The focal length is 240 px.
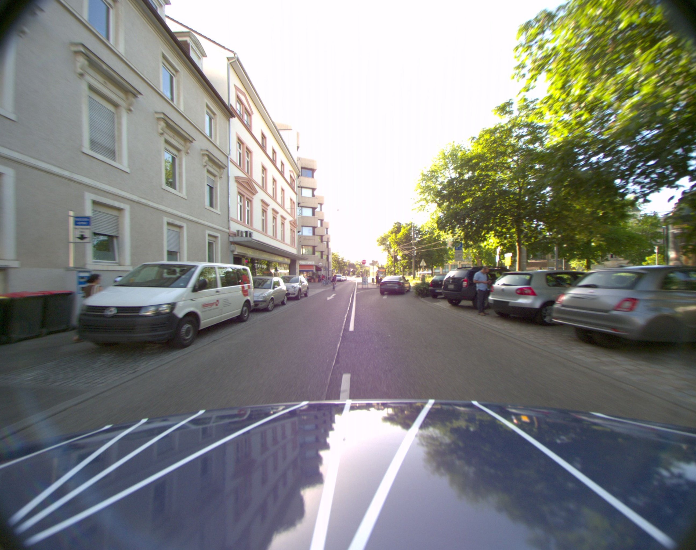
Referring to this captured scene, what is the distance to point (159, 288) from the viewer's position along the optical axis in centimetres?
532

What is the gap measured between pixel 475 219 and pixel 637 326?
7244 millimetres

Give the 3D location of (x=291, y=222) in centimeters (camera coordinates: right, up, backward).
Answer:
(-699, 665, -2963)

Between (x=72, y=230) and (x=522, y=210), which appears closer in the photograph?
(x=72, y=230)

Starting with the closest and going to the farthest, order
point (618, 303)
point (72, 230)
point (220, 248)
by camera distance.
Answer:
point (618, 303) < point (72, 230) < point (220, 248)

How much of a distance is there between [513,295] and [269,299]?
8819 mm

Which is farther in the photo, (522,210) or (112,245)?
(522,210)

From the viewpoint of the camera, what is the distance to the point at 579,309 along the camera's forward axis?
15.4 ft

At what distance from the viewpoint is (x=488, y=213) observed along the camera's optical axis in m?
10.4

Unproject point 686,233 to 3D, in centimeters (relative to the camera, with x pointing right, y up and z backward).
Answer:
(1034, 135, -750)

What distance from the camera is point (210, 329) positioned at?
6.30m

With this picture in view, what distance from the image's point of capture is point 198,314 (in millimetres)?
5736

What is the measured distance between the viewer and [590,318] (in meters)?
4.49

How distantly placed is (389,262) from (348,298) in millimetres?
55813

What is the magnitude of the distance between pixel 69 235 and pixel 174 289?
3973 mm

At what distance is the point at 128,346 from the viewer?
4452 millimetres

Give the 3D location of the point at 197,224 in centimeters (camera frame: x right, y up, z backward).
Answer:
(-771, 269, -1239)

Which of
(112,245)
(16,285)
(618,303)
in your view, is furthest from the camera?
(112,245)

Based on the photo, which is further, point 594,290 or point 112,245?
point 112,245

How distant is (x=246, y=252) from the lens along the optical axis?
17551 mm

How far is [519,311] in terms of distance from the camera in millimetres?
6471

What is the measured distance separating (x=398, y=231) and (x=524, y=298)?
191 ft

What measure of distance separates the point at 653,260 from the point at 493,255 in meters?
37.5
